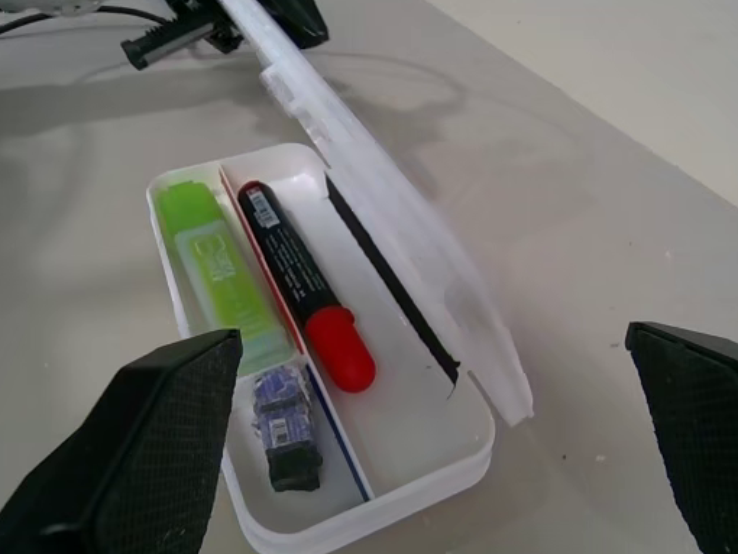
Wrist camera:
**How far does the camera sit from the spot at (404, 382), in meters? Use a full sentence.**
The distance between the lens and the spot at (404, 382) is 0.220m.

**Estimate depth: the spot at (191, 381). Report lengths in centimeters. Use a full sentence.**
The depth of the spot at (191, 381) is 8.0cm.

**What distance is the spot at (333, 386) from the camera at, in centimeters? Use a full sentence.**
Relative to the camera, the spot at (333, 386) sits at a depth of 22.1cm.

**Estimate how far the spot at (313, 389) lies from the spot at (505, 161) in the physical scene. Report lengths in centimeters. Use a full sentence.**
As the crow flies, the spot at (505, 161) to the spot at (313, 389) is 19.8cm.

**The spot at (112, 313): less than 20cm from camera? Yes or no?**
No

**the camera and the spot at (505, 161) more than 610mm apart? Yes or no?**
No

